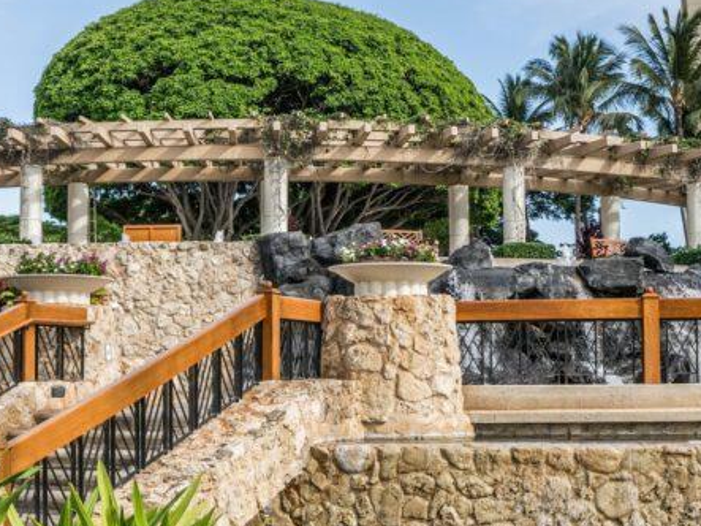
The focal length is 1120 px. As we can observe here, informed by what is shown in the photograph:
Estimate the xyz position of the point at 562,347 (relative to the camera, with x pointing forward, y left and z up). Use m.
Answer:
(12.97, -2.41, -0.97)

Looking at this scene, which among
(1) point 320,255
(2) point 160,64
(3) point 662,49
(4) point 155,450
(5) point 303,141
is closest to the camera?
(4) point 155,450

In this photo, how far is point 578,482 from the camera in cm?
929

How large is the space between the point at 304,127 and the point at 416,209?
1426cm

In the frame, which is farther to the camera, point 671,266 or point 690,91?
point 690,91

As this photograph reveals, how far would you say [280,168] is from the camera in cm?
2774

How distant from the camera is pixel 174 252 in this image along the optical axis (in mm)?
23324

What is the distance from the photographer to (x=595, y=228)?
34269 mm

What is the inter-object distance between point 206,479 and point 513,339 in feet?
23.7

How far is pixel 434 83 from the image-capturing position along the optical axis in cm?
4128

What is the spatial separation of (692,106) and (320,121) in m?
22.9

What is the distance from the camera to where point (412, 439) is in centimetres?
1040

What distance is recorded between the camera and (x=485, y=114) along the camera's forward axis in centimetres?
4489

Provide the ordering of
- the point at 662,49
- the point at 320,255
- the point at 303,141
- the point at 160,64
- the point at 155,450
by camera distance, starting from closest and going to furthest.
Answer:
the point at 155,450 → the point at 320,255 → the point at 303,141 → the point at 160,64 → the point at 662,49

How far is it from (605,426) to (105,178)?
2092cm

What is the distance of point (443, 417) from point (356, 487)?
179 cm

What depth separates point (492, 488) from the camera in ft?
30.6

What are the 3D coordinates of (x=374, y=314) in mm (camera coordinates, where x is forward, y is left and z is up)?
(10920, -225, -501)

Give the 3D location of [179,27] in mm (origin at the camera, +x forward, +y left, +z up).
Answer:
(39309, 5972, 8176)

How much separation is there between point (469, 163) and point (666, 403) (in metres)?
17.6

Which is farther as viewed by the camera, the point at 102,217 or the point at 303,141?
the point at 102,217

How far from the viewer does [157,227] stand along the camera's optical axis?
25.9 m
